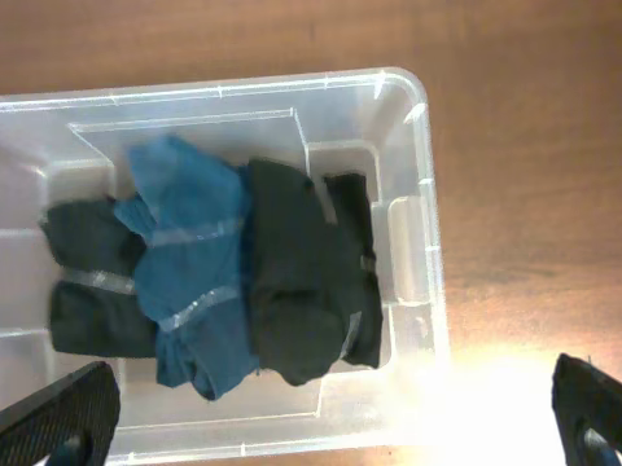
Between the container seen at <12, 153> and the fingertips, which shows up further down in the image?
The fingertips
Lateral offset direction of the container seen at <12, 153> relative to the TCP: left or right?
Left
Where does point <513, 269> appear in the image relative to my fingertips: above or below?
Above
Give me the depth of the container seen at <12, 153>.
38.9 cm
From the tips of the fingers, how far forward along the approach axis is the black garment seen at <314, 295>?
21.9 cm
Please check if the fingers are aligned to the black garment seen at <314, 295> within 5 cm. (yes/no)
No
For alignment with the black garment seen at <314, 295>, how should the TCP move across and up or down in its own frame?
0.4 cm to the left, 11.9 cm down
